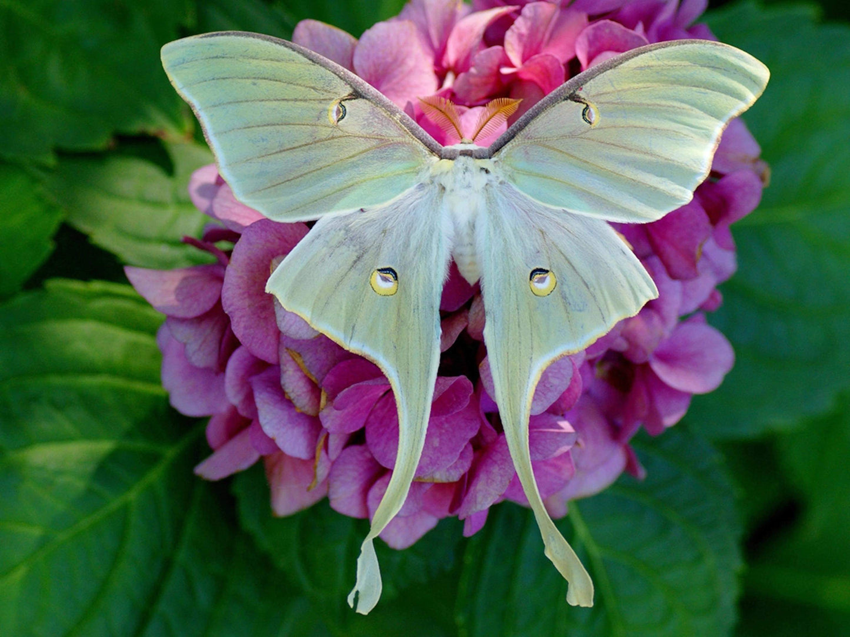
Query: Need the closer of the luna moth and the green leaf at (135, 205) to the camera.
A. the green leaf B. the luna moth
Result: B
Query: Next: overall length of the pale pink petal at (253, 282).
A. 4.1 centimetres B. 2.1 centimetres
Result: B
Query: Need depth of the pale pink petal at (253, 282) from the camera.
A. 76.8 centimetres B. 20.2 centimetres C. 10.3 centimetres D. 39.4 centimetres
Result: B
